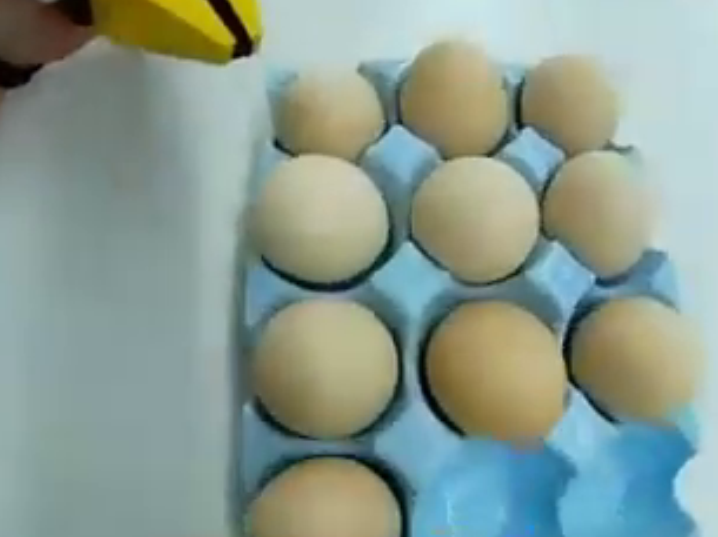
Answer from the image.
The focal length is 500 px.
Q: I'd like the distance from the camera to point (657, 166).
A: 209 mm
Q: distance from camera to point (403, 328)?
A: 143 mm
Q: Is the separation between point (198, 455) and the camera under 100 mm? Write 1 for yes and 0 for no.
A: 0
Q: Tell me the distance from the viewpoint to point (514, 135).
A: 172 mm
Q: Can you estimate how far point (674, 206) is from point (660, 486)?
A: 132 mm
Q: Along the viewing direction, how far away is point (674, 206)?
A: 200 mm
Q: Camera-to-point (660, 486) range?
A: 132 mm
Q: Along the viewing direction, how far away is point (316, 177)?
A: 146 mm
